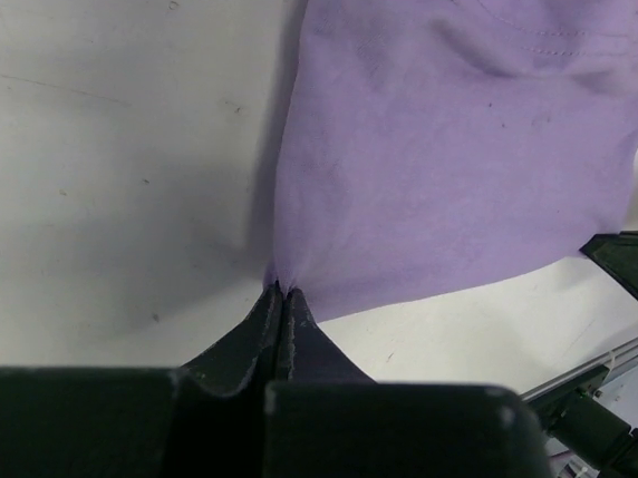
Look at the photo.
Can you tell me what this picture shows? A dark gripper pinches the edge of a purple piece of fabric lying on a marked white surface, while another dark tip touches the fabric at the right.
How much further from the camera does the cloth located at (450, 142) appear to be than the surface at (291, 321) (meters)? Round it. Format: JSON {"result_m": 0.08}
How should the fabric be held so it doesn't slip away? Pinch it firmly by the edge
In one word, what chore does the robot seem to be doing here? Folding
